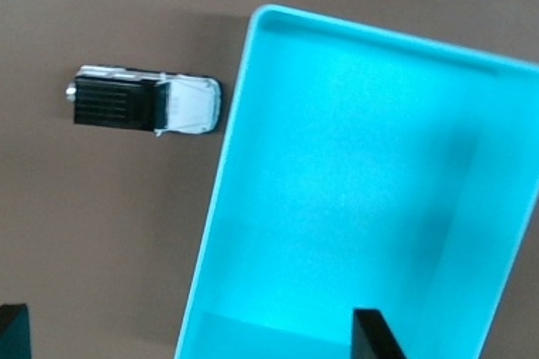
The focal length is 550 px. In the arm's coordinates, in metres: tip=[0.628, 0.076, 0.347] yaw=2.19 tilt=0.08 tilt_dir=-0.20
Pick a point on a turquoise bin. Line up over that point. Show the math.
Turquoise bin: pixel (243, 146)
Going straight down, the gripper lands at: (229, 162)
Offset right in the picture: about 0.007 m
Offset up in the picture: about -0.010 m (measured in the arm's xy plane; from this camera angle, the point appears above the landing spot)
Picture right, in the arm's axes = (cos(yaw), sin(yaw)) = (cos(2.19), sin(2.19)) = (-0.580, 0.814)
Picture up, in the arm's axes = (-sin(yaw), cos(yaw)) = (-0.814, -0.580)
Move = offset right * picture right + offset up * picture up = 0.007 * (-0.580, 0.814) + (-0.010) * (-0.814, -0.580) = (0.004, 0.011) m
Target = tip + move = (0.628, 0.076) + (0.004, 0.011) = (0.632, 0.087) m
Length of the move = sqrt(0.004^2 + 0.011^2) = 0.012 m
Lined up already (within 0.02 m)? 0.012 < 0.02, so yes
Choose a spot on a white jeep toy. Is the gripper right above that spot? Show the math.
White jeep toy: pixel (143, 102)
Going straight down, the gripper lands at: (229, 162)
Offset right in the picture: about -0.062 m
Offset up in the picture: about 0.033 m
Picture right, in the arm's axes = (cos(yaw), sin(yaw)) = (cos(2.19), sin(2.19)) = (-0.580, 0.814)
Picture up, in the arm's axes = (-sin(yaw), cos(yaw)) = (-0.814, -0.580)
Move = offset right * picture right + offset up * picture up = -0.062 * (-0.580, 0.814) + 0.033 * (-0.814, -0.580) = (0.009, -0.070) m
Target = tip + move = (0.628, 0.076) + (0.009, -0.070) = (0.637, 0.006) m
Length of the move = sqrt(0.009^2 + (-0.070)^2) = 0.071 m
Lined up (within 0.02 m)? 0.071 >= 0.02, so no
